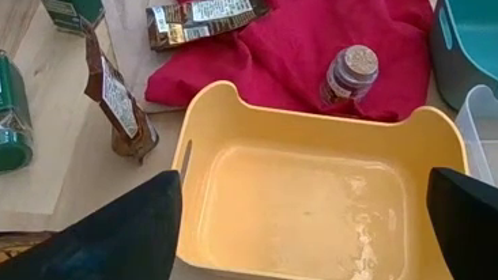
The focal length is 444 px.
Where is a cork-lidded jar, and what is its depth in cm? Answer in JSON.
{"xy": [349, 76], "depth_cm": 38.5}
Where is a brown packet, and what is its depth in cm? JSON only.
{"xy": [208, 18], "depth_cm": 45.0}
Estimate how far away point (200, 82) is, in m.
0.40
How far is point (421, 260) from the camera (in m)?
0.35
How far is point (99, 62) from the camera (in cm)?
30.1
